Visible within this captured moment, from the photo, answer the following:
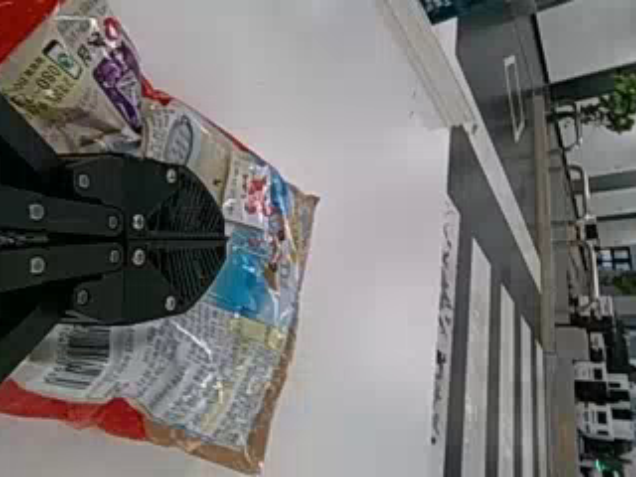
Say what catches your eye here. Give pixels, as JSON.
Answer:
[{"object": "barcode", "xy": [80, 356]}]

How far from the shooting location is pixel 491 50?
190.86 inches

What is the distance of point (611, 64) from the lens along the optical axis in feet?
25.657

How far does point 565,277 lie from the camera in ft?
23.448

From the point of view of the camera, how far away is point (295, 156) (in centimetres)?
34.8

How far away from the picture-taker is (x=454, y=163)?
3166 mm

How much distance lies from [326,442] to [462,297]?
2.851 metres

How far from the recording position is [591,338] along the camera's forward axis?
7.590 metres

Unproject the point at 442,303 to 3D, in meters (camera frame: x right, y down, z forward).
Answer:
(0.763, 0.396, 2.588)

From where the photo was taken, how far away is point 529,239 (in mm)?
5587

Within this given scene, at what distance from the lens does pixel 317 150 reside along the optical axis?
0.373 m

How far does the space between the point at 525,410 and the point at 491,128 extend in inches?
117.80

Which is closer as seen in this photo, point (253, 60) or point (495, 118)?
point (253, 60)

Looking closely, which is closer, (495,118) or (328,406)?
(328,406)

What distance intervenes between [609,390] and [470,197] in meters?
6.748

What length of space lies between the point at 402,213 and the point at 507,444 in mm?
3887

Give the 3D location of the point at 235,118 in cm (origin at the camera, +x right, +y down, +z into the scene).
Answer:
(-5.5, -8.2, 29.8)

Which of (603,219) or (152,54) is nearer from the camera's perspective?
(152,54)
